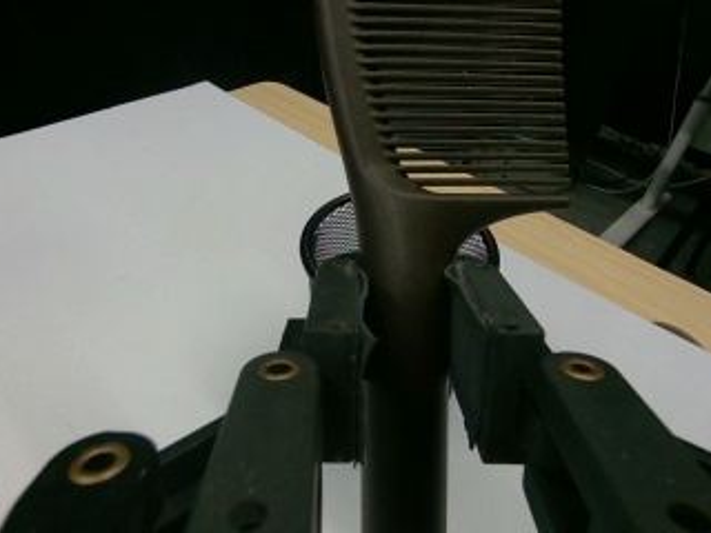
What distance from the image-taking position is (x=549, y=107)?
0.320 feet

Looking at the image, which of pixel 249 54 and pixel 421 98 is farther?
pixel 249 54

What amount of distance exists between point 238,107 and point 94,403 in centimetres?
36.6

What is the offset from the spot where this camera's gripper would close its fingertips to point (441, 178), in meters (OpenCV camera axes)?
(0.007, -0.024, -0.015)

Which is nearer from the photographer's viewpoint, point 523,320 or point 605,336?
point 523,320

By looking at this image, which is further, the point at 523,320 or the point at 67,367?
the point at 67,367

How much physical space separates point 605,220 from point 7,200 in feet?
5.142

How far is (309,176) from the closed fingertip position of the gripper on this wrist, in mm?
341

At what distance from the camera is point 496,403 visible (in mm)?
74

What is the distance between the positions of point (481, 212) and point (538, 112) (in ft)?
0.081

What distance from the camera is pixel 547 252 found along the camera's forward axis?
39.9cm

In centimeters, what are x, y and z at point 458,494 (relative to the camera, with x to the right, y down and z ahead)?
(5.1, 11.2, 23.5)

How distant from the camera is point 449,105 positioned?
97 mm

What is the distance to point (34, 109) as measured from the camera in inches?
41.04

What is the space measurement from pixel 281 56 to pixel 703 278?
54.72 inches

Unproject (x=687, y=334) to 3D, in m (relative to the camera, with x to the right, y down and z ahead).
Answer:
(0.239, 0.049, 0.341)

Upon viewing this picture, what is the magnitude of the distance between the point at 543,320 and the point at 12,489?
308mm

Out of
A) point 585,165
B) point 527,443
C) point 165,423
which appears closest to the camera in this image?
point 527,443

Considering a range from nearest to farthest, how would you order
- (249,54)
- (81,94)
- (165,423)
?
(165,423) → (81,94) → (249,54)

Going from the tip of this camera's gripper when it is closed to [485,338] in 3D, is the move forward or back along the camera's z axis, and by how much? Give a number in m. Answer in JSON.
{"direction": "back", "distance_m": 0.040}

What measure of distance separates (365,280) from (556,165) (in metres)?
0.046

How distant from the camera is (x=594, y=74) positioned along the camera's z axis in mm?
1387

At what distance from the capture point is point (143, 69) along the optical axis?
3.898 ft

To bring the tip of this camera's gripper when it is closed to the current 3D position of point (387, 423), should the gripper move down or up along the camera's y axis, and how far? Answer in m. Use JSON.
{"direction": "down", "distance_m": 0.025}

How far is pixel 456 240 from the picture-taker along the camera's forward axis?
95mm

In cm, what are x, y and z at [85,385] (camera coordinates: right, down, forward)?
(-15.1, 6.7, 27.1)

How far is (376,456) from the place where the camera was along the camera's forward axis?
0.323 ft
